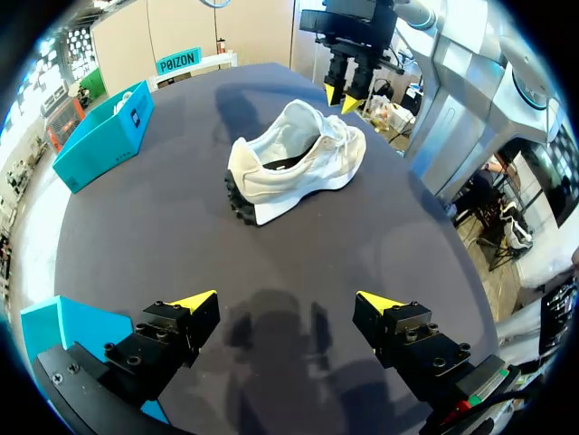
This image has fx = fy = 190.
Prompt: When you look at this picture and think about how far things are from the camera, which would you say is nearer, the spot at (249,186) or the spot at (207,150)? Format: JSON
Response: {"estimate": "spot at (249,186)"}

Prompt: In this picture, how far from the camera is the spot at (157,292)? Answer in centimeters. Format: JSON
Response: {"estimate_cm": 22.2}

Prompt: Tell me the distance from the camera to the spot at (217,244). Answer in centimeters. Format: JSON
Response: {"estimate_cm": 27.0}

